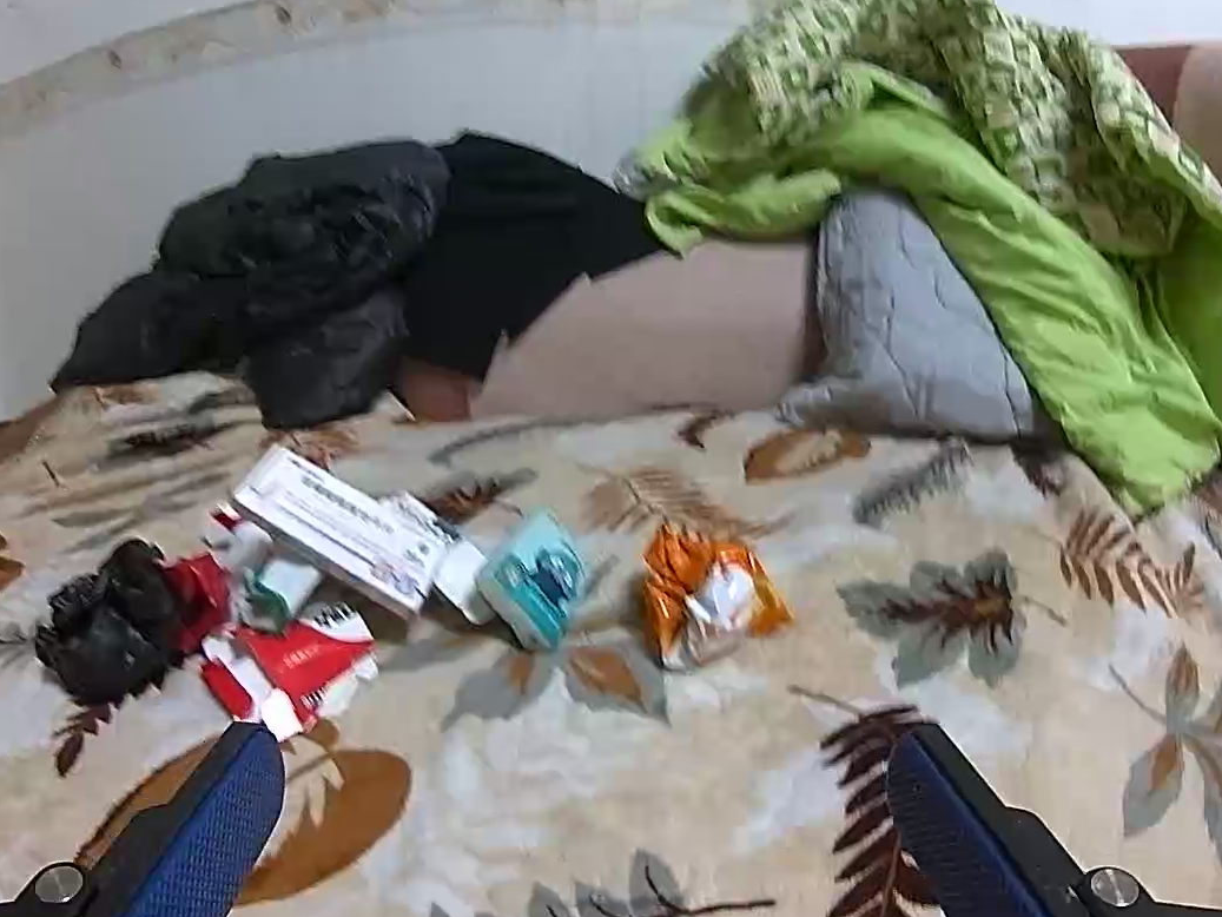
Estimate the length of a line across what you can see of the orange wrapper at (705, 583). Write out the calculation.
Real span ≈ 6.4 cm
Edge pixels: (646, 611), (757, 559)
Span in pixels = √((757 - 646)² + (611 - 559)²) = 123 px
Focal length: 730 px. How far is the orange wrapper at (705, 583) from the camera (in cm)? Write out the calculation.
Distance = focal length · real span / span in pixels = 730 · 6.4 / 123 = 38.0 cm
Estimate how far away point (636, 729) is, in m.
0.32
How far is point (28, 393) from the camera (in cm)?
98.7
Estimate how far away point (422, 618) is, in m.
0.40
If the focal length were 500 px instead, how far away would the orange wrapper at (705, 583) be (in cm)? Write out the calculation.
Distance = focal length · real span / span in pixels = 500 · 6.4 / 123 = 26.0 cm
